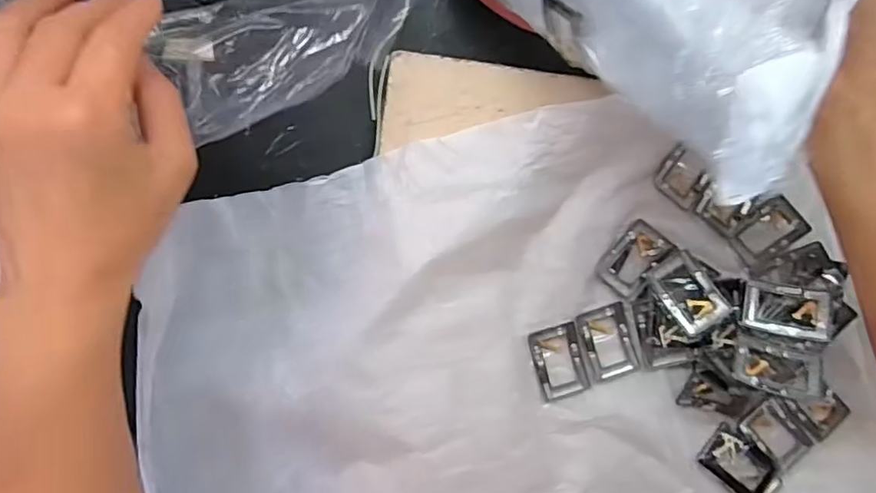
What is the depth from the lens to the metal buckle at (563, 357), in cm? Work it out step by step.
Edges: (548, 328), (567, 397)
Real span across the view: about 4.2 cm
Span in the image = sqrt((567 - 548)^2 + (397 - 328)^2) = 72 px
Focal length: about 590 px
Depth = focal length * real span / span in the image = 590 * 4.2 / 72 = 34.4 cm
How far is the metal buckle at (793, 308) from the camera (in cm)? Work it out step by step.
Edges: (742, 305), (833, 319)
Real span across the view: about 5.0 cm
Span in the image = sqrt((833 - 742)^2 + (319 - 305)^2) = 92 px
Depth = focal length * real span / span in the image = 590 * 5.0 / 92 = 32.1 cm
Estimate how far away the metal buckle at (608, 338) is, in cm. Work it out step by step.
Edges: (598, 308), (618, 378)
Real span across the view: about 4.3 cm
Span in the image = sqrt((618 - 598)^2 + (378 - 308)^2) = 73 px
Depth = focal length * real span / span in the image = 590 * 4.3 / 73 = 34.8 cm
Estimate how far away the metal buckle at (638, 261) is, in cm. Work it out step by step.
Edges: (659, 231), (608, 287)
Real span across the view: about 4.4 cm
Span in the image = sqrt((659 - 608)^2 + (287 - 231)^2) = 76 px
Depth = focal length * real span / span in the image = 590 * 4.4 / 76 = 34.2 cm
